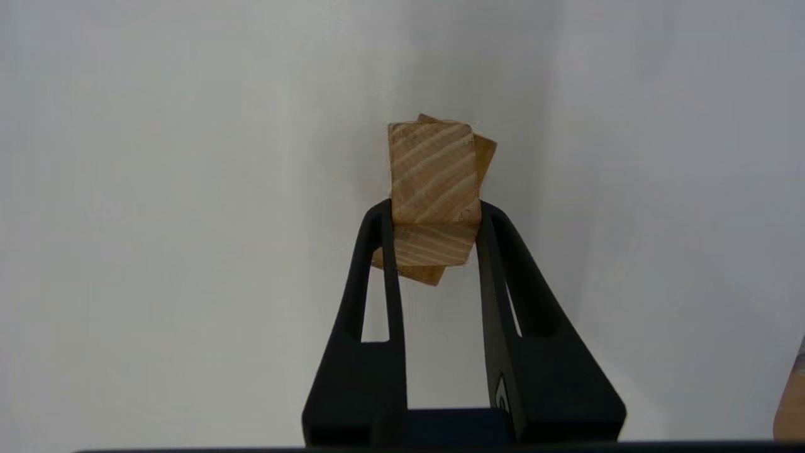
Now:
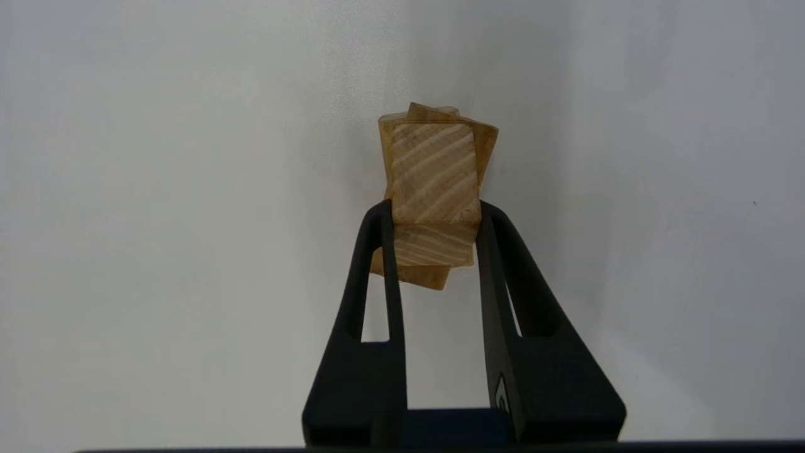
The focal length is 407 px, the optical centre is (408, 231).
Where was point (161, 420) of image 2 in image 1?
[150, 393]
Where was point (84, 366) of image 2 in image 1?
[79, 333]
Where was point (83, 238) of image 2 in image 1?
[95, 207]
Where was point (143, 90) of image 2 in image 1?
[172, 70]
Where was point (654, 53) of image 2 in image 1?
[644, 82]
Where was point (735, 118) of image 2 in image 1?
[710, 147]
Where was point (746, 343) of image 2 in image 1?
[708, 354]
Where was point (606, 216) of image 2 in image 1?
[591, 226]
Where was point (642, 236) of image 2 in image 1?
[622, 248]
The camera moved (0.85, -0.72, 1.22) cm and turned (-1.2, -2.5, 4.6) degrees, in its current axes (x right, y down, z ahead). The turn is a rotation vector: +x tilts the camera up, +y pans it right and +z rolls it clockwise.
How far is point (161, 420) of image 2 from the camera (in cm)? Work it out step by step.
In image 1: (150, 393)
Lens distortion: small
Corrected for the turn = (150, 393) rotated by (1.2, 2.5, -4.6) degrees = (189, 398)
Parallax in x = 189 - 161 = 28 px
Pixels from centre = 189 - 408 = -219 px
Depth = (focal length × move right - pixels from centre × move ahead) / parallax = (407 × 0.85 - (-219) × 1.22) / 28 = (345.95 - (-267.18)) / 28 = 613.13 / 28 = 21.9 cm
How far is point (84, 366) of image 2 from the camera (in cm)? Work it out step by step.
In image 1: (79, 333)
Lens distortion: small
Corrected for the turn = (79, 333) rotated by (1.2, 2.5, -4.6) degrees = (117, 345)
Parallax in x = 117 - 84 = 33 px
Pixels from centre = 117 - 408 = -291 px
Depth = (focal length × move right - pixels from centre × move ahead) / parallax = (407 × 0.85 - (-291) × 1.22) / 33 = (345.95 - (-355.02)) / 33 = 700.97 / 33 = 21.2 cm
